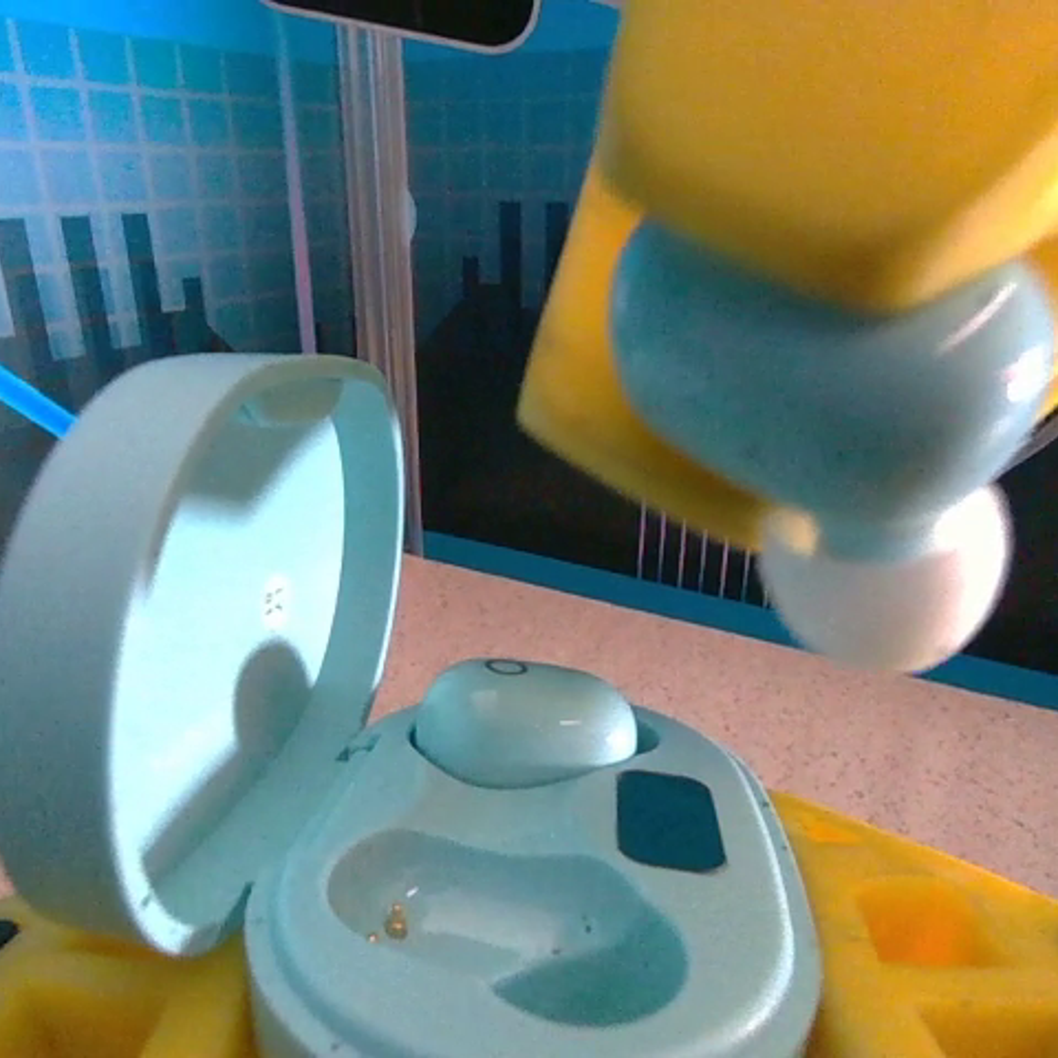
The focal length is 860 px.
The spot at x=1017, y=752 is 0.0 cm above the table.
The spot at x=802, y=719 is 0.0 cm above the table.
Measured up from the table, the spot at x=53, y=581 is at 29.4 cm.
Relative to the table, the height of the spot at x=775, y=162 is 31.3 cm.
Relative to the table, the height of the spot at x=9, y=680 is 28.9 cm.
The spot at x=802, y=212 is 31.1 cm above the table.
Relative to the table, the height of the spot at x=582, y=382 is 30.1 cm.
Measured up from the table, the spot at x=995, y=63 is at 31.6 cm.
